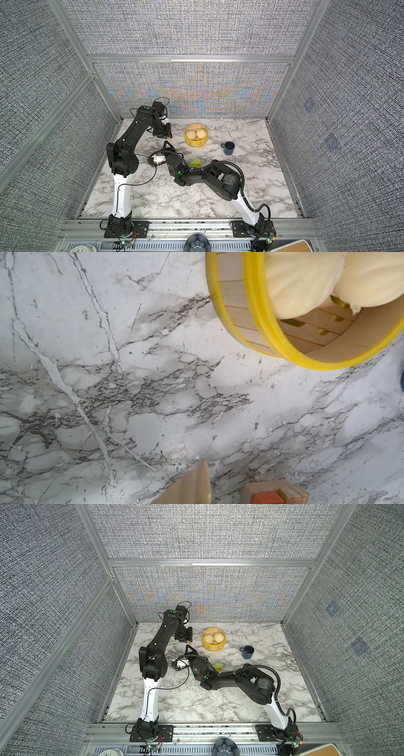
[request] Which of the surface at (124, 276) and the surface at (286, 477) is the camera farther from?
[reply] The surface at (286, 477)
[request] is the camera less than 30cm away from the yellow steamer basket at (251, 261)
Return a boolean.
[reply] True
[request] How far back from the lens is the surface at (402, 501)?
[reply] Approximately 45.5cm
[request] Check which of the surface at (102, 441) and the surface at (354, 327) is farther from the camera.
[reply] The surface at (354, 327)
[request] From where this photo was taken, how far away is the surface at (255, 416)?
[reply] Approximately 27.7cm
[request] Estimate the distance between the camera and the surface at (150, 455).
[reply] Approximately 23.7cm
[request] How much distance lies between the yellow steamer basket at (251, 261) and the surface at (286, 477), point to point?
[reply] Approximately 25.0cm
